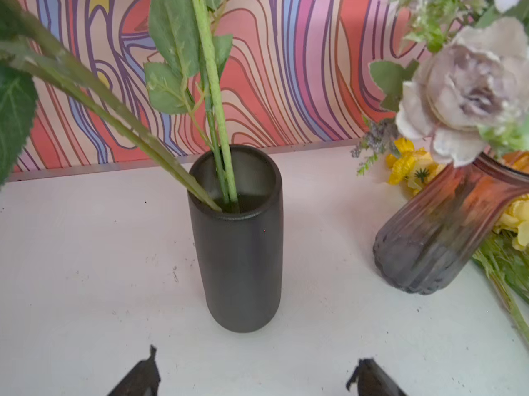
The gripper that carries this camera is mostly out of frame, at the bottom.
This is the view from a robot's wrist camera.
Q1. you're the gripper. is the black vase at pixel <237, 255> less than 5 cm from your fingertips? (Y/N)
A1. N

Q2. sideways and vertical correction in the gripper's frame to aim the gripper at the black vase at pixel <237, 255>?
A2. 1.3 cm to the left; 3.3 cm down

